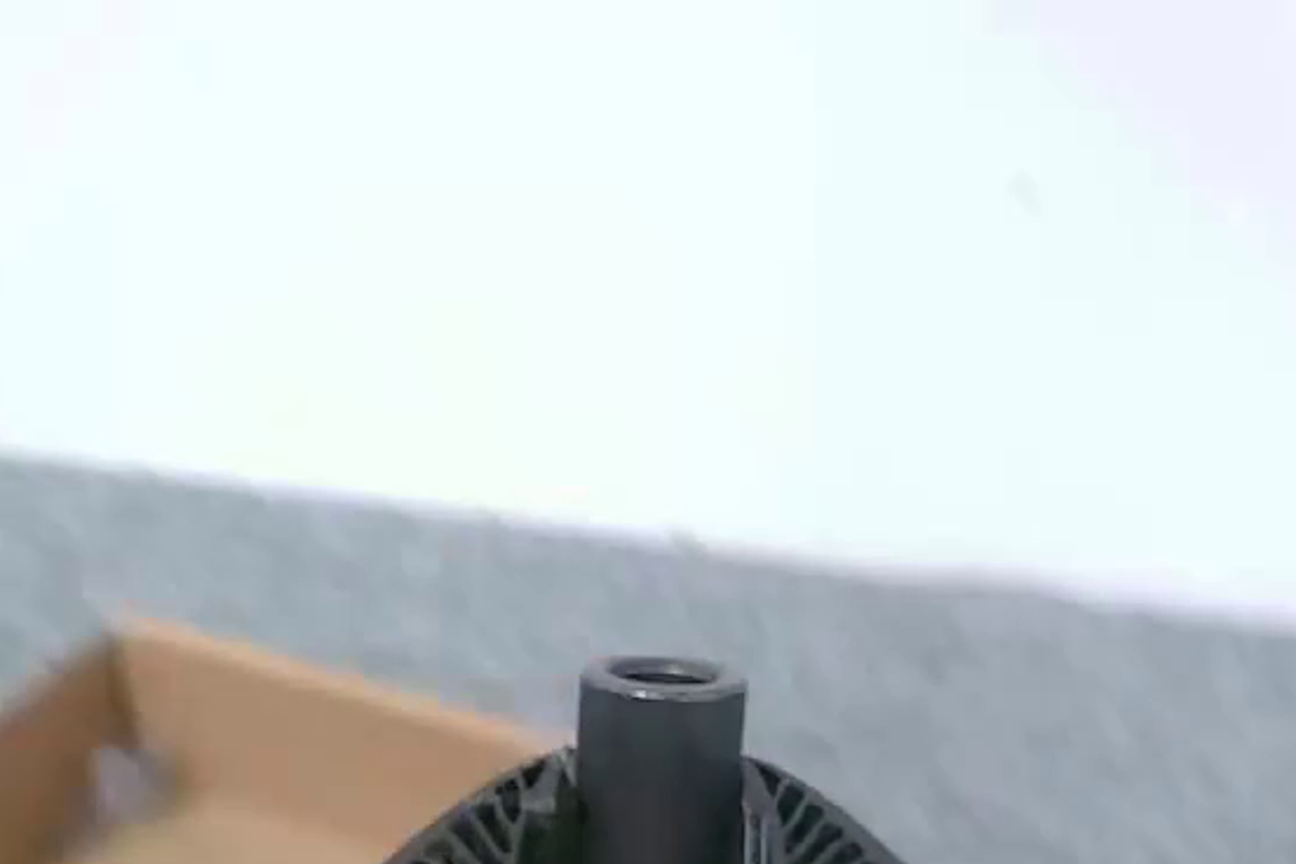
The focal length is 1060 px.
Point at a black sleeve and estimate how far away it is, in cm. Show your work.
Position in the image: (658, 846)
Opposite edges: (580, 830), (742, 834)
Apparent size = √((742 - 580)² + (834 - 830)²) = 162 px
Physical size ≈ 1.8 cm
Depth = focal length × physical size / apparent size = 1060 × 1.8 / 162 = 11.8 cm
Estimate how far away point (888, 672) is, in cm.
36.1
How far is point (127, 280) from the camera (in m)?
0.370
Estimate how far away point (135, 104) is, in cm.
33.8
